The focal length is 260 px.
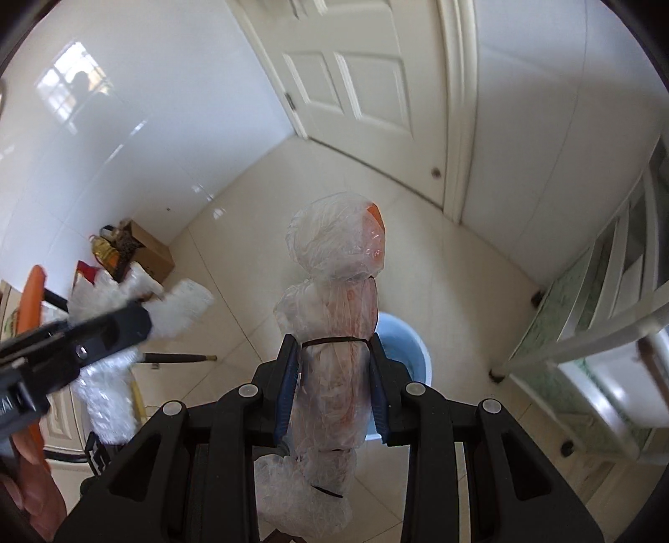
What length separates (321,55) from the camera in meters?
0.638

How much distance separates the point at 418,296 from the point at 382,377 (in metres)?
0.728

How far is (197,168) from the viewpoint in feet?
3.637

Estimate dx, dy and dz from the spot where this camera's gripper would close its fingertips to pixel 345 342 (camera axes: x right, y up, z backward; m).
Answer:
(0.006, 0.008, 0.022)

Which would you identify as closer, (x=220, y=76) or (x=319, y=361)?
(x=319, y=361)

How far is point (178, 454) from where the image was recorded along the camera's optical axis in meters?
0.050

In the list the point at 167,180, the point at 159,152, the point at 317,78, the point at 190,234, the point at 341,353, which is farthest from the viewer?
the point at 190,234

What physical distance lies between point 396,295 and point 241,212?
80.3 cm

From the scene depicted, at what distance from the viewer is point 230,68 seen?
848mm

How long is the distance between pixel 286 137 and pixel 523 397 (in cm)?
162.3

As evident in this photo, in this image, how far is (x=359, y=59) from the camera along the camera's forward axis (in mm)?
553

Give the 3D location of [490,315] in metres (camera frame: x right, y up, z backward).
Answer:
(0.500, -0.120, -0.677)

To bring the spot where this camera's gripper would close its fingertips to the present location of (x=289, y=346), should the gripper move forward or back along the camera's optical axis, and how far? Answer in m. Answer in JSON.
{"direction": "back", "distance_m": 0.023}

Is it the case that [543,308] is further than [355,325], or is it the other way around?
[543,308]

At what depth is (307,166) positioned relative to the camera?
3.804 feet

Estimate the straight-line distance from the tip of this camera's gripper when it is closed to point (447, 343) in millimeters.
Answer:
676

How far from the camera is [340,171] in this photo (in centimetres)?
108.3

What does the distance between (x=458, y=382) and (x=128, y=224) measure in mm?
1505

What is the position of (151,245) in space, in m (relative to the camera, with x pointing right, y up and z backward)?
(-0.857, 0.150, -1.039)

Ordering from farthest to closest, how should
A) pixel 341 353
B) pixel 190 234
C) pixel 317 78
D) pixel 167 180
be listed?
pixel 190 234
pixel 167 180
pixel 317 78
pixel 341 353

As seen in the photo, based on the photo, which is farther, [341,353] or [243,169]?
[243,169]

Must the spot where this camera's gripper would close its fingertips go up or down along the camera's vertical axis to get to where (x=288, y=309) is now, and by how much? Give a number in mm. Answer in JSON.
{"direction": "up", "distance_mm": 21}

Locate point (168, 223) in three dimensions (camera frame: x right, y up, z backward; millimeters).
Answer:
(-857, 286, -1183)

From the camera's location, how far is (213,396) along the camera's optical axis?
80.8 cm

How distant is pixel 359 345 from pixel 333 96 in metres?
1.003

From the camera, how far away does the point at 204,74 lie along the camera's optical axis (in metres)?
0.799

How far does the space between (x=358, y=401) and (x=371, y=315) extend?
0.130ft
